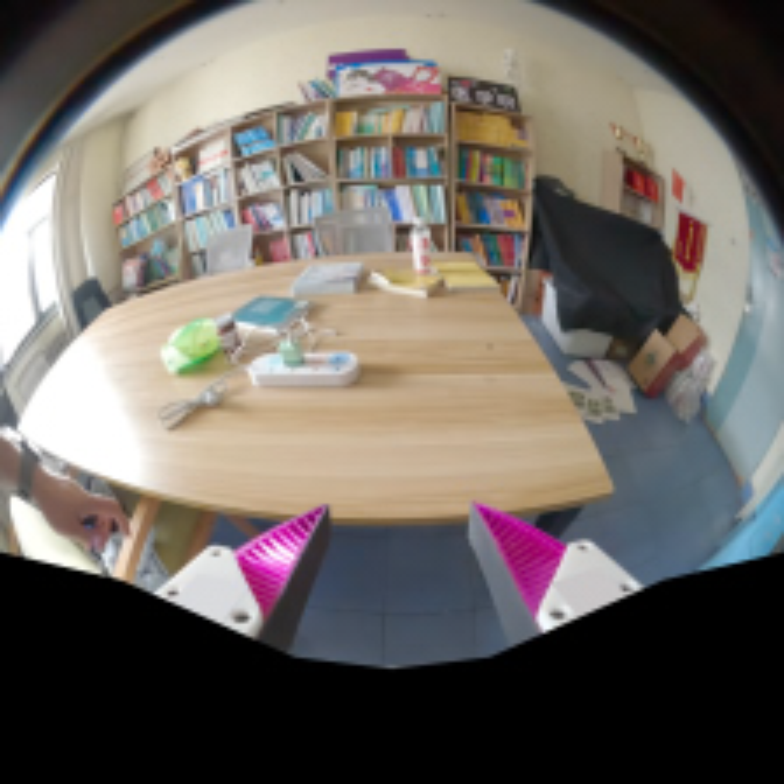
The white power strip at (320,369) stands 0.033 m high.
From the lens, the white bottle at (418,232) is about 0.905 m away.
